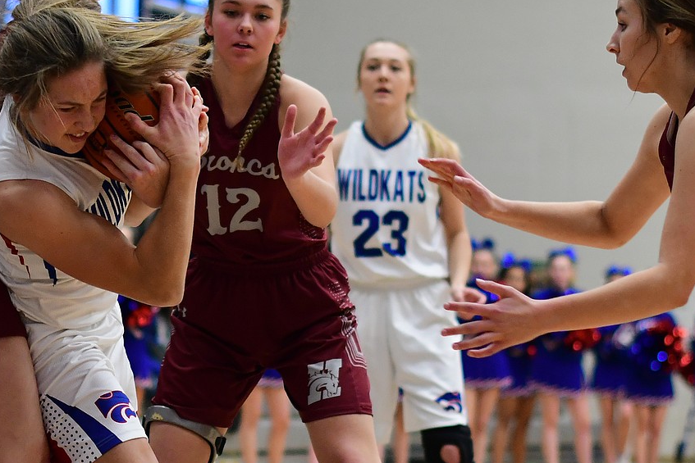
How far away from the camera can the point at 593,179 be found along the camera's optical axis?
74.4ft

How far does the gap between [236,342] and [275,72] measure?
0.81m

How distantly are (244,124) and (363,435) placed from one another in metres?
1.02

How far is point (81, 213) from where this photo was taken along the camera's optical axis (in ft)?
15.1

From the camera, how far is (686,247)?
179 inches

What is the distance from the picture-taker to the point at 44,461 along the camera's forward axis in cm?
464

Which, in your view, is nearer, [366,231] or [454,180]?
[454,180]

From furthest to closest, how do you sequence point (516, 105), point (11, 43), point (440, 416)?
1. point (516, 105)
2. point (440, 416)
3. point (11, 43)

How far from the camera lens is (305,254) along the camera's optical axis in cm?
639

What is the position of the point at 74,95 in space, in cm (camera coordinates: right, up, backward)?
(-57, 28, -448)

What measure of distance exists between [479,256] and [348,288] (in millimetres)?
11861

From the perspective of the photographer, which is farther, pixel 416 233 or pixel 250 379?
pixel 416 233

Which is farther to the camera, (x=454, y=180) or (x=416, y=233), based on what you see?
(x=416, y=233)

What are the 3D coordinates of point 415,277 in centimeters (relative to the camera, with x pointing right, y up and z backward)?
(30, -20, -941)

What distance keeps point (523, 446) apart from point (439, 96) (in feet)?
24.5

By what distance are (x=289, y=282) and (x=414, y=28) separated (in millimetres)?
18056

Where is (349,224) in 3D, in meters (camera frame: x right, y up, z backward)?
(0.01, 0.03, -9.64)

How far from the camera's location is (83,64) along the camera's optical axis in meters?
4.48

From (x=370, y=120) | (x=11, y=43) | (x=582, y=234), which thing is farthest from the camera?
(x=370, y=120)

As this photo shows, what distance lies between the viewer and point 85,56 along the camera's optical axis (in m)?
4.49

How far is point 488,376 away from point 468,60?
26.0ft

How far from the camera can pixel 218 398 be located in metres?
6.23

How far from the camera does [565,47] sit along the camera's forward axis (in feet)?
75.7
